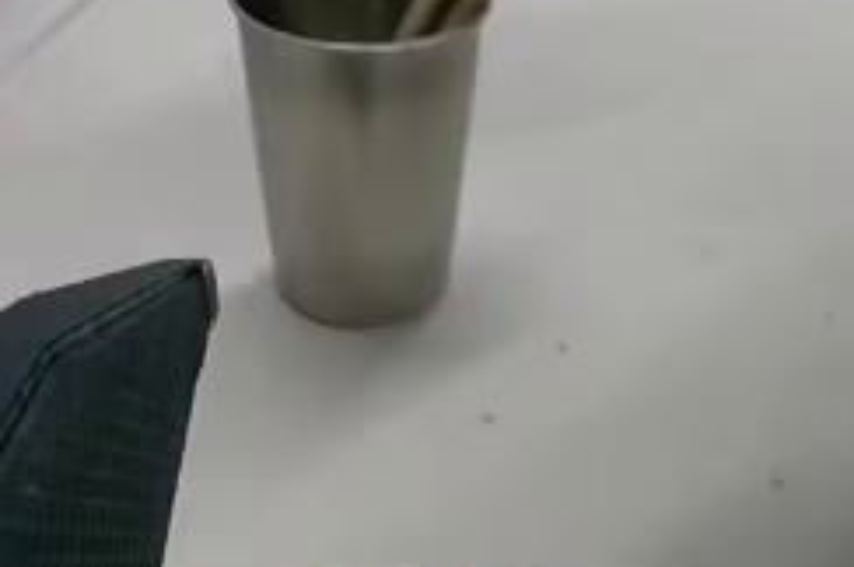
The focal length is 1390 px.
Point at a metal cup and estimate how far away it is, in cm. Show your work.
Position in the image: (358, 106)
Edges: (255, 150), (466, 115)
Span in the image = √((466 - 255)² + (150 - 115)²) = 214 px
Actual span ≈ 5.2 cm
Distance = focal length · actual span / span in the image = 1390 · 5.2 / 214 = 33.8 cm
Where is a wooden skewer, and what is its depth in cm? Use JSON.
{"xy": [421, 19], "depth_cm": 34.5}
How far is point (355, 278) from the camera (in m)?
0.352
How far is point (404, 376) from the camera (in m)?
0.345
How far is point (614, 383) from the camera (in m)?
0.350
